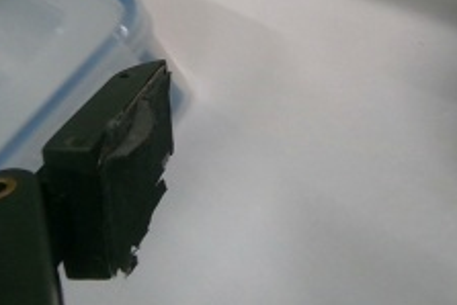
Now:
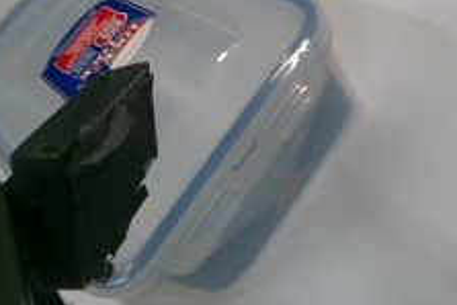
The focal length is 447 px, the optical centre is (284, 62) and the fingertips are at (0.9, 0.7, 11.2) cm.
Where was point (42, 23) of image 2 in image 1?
out of view
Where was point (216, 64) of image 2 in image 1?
[38, 48]
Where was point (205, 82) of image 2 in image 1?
[28, 62]
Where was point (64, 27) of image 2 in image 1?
out of view
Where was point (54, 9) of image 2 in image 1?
out of view
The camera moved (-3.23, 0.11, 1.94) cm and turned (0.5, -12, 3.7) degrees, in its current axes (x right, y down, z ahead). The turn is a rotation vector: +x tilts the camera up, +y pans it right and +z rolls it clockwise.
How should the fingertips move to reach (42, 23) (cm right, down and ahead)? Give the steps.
Same point in image 1: out of view, so can't triangulate
Depth by eye: about 23.3 cm
Right of the camera = (x - centre x) * depth / focal length = (42 - 284) * 23.3 / 447 = -12.6 cm
Down from the camera = (y - centre y) * depth / focal length = (23 - 62) * 23.3 / 447 = -2.0 cm
From the fingertips = (right, down, depth) - fingertips = (-12.6, -2.0, 23.3) - (0.9, 0.7, 11.2) = (-13.5, -2.7, 12.1) cm
Would the fingertips close on that exact spot? no
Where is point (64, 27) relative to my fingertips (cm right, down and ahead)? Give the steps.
Same point in image 1: out of view, so can't triangulate
Depth by eye: about 22.1 cm
Right of the camera = (x - centre x) * depth / focal length = (64 - 284) * 22.1 / 447 = -10.9 cm
Down from the camera = (y - centre y) * depth / focal length = (27 - 62) * 22.1 / 447 = -1.7 cm
From the fingertips = (right, down, depth) - fingertips = (-10.9, -1.7, 22.1) - (0.9, 0.7, 11.2) = (-11.8, -2.4, 10.9) cm
Would the fingertips close on that exact spot? no
